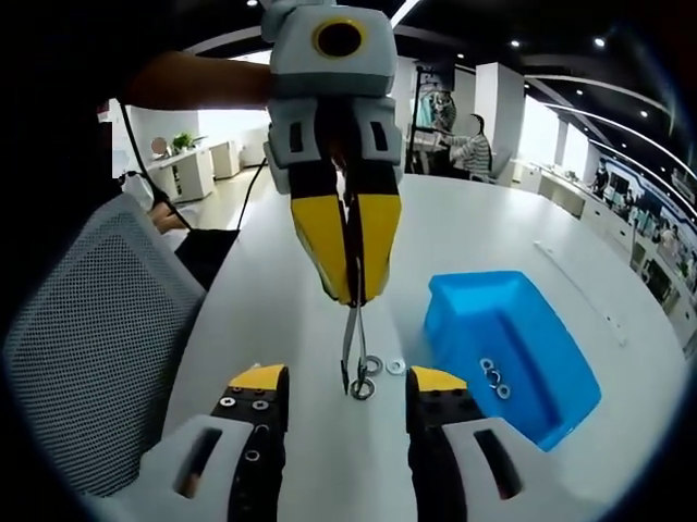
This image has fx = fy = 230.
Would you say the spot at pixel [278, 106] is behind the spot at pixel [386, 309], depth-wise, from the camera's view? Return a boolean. false
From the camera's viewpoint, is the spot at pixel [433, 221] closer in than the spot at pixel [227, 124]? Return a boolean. true
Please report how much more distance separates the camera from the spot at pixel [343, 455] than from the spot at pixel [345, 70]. 2.1 centimetres
